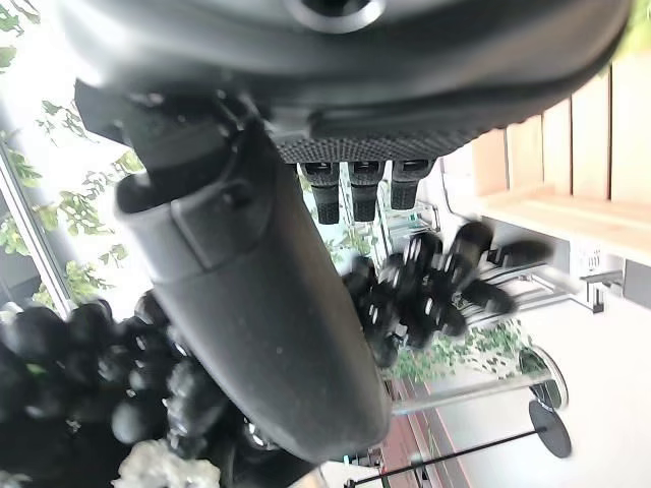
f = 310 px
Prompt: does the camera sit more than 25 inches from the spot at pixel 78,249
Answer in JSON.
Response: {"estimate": true}

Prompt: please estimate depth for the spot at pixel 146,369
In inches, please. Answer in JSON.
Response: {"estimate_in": 5.7}

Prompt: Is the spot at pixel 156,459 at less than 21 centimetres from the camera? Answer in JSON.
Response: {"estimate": true}

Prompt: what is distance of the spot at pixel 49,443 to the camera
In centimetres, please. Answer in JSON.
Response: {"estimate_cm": 12.7}

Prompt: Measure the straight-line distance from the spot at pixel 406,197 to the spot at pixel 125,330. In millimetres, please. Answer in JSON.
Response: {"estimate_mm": 158}

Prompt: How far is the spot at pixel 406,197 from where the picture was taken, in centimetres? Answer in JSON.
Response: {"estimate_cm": 16.0}

